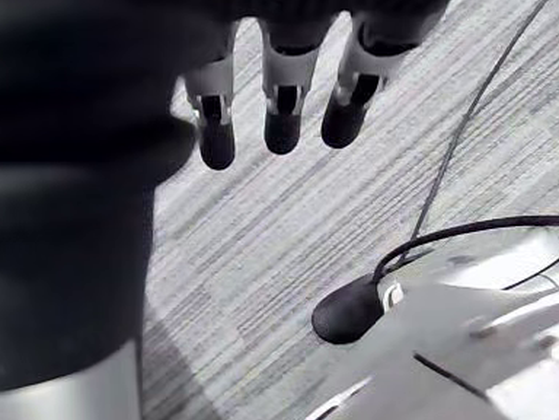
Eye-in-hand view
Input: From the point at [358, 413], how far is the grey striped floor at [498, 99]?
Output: The segment joining the point at [358, 413] and the grey striped floor at [498, 99] has a length of 57.6 centimetres.
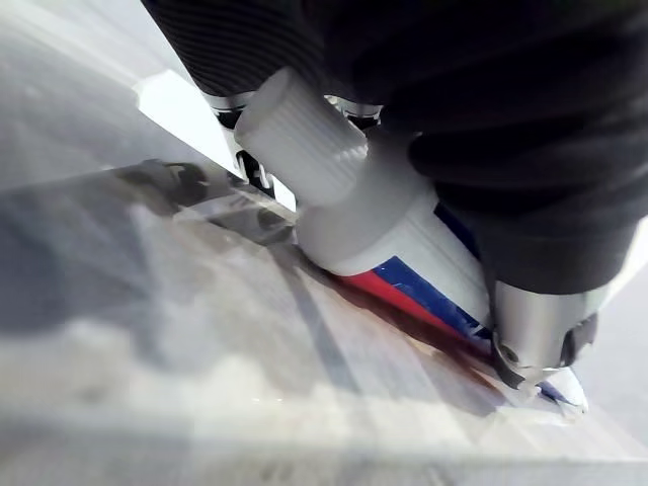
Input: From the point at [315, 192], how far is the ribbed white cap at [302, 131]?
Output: The segment joining the point at [315, 192] and the ribbed white cap at [302, 131] has a length of 1.6 centimetres.
